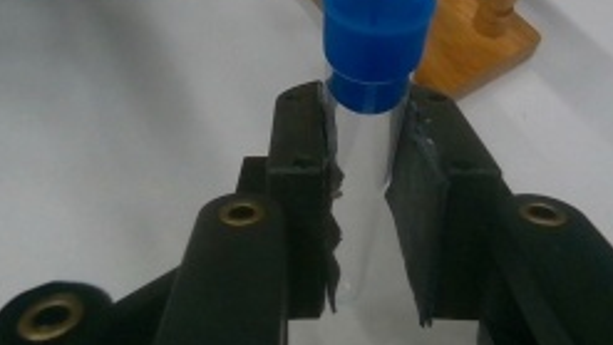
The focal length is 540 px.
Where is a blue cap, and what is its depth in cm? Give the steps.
Location: (378, 35)
Opposite edges: (323, 38), (425, 38)
Size in pixels = 425 − 323 = 102 px
Actual size ≈ 1.3 cm
Depth = focal length × actual size / size in pixels = 540 × 1.3 / 102 = 6.9 cm
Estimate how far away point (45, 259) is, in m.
0.192
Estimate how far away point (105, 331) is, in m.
0.057
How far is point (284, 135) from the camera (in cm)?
8.5
